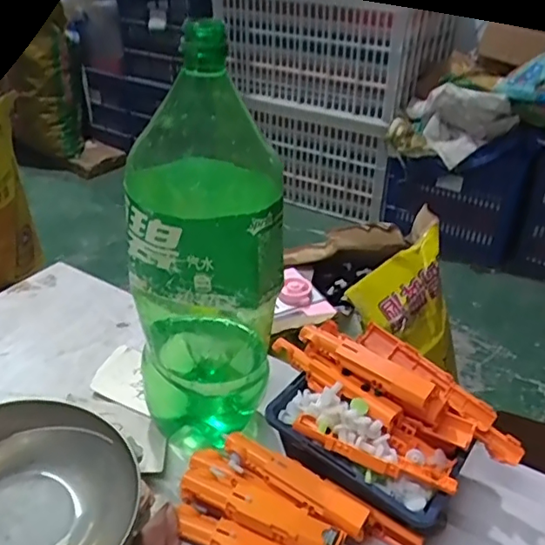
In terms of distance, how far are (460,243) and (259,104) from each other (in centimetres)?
79.1

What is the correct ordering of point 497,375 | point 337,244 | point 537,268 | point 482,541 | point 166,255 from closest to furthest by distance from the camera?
1. point 166,255
2. point 482,541
3. point 337,244
4. point 497,375
5. point 537,268

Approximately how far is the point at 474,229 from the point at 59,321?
4.720ft

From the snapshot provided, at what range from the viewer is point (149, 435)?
0.480 metres

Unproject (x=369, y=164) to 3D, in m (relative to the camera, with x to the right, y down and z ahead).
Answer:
(0.306, -0.338, 1.816)

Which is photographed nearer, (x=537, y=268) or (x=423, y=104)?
(x=423, y=104)

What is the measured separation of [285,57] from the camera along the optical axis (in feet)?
5.712

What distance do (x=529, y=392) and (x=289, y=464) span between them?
124.7 centimetres

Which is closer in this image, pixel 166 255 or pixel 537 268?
pixel 166 255

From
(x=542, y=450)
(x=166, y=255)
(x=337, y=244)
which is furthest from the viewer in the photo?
(x=542, y=450)

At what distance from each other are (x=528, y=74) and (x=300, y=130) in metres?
0.829

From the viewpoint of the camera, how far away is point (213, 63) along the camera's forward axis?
1.154ft

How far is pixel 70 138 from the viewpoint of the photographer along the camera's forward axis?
7.181 feet

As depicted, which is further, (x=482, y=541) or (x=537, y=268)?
(x=537, y=268)

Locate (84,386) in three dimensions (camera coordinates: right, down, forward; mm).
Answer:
(-170, 104, 524)

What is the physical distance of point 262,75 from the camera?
182.3 cm

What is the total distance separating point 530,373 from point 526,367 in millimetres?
17

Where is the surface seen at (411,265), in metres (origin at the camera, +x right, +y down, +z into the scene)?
(0.156, -0.007, 0.648)

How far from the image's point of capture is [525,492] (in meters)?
0.460

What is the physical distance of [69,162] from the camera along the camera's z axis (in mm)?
2204

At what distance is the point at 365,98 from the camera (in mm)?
1683

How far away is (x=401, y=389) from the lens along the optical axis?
0.428 m

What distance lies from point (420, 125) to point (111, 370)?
1.315 metres
